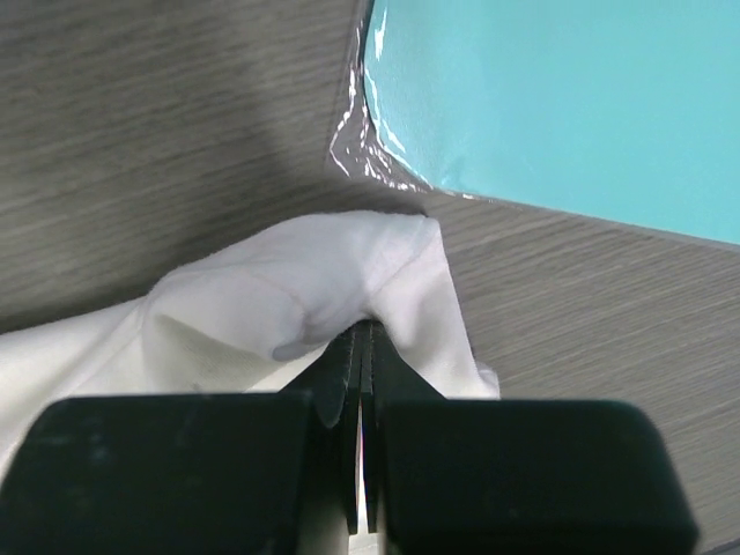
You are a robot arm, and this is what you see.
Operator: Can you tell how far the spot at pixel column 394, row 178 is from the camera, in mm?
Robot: About 132 millimetres from the camera.
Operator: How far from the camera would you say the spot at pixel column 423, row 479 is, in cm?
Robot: It's about 3.1 centimetres away.
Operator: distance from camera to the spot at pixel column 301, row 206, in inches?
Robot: Close to 5.1 inches.
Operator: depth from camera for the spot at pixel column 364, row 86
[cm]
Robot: Roughly 11.8 centimetres.
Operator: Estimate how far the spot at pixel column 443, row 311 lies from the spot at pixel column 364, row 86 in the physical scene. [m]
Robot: My estimate is 0.074 metres.
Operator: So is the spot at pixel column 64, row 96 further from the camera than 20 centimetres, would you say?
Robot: nope
